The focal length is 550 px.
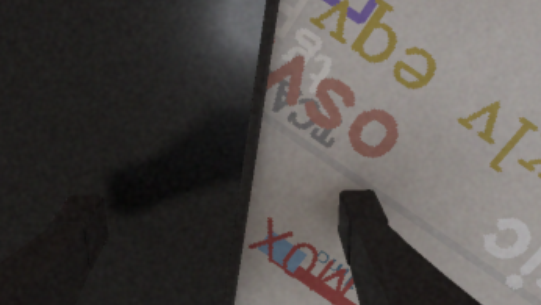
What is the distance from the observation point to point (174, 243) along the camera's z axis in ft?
0.495

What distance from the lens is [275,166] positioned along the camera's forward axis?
148 millimetres

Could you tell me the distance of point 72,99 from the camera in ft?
0.476

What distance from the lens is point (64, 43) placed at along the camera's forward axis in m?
0.141

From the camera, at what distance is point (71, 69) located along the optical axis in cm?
14.3

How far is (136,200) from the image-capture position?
15.0 centimetres

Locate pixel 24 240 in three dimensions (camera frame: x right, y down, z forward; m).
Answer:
(-0.073, 0.026, 0.161)

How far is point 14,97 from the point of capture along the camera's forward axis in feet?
0.487

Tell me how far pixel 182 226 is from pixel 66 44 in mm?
56

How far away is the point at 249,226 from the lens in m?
0.154

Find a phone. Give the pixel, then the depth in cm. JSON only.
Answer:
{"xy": [135, 100], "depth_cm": 14.2}

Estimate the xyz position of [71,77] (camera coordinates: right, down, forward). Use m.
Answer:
(-0.052, -0.020, 0.143)
